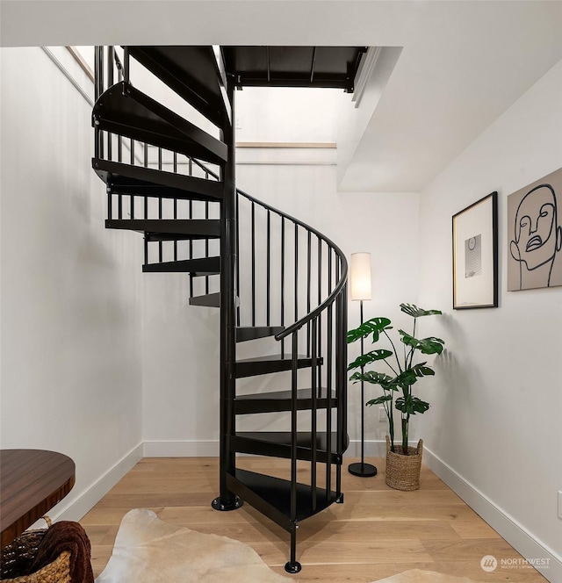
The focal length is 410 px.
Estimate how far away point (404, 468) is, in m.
2.922
